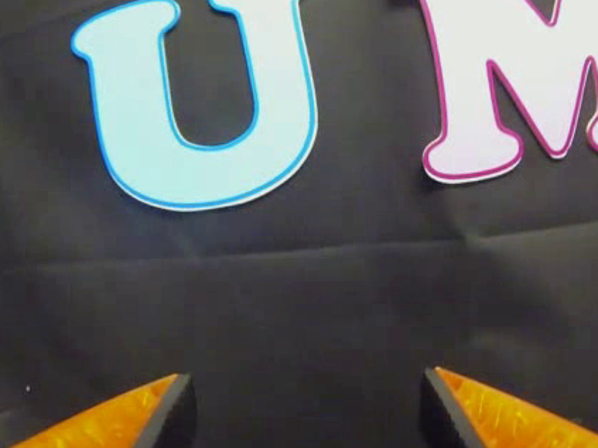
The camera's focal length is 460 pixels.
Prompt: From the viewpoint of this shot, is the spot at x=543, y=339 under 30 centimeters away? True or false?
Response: false

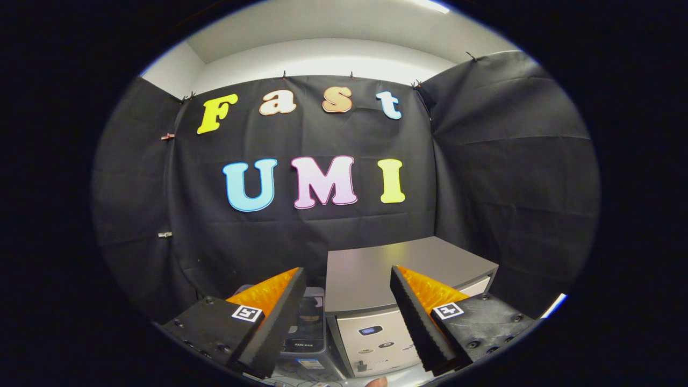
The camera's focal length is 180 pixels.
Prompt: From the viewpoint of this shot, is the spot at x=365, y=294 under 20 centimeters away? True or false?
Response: false

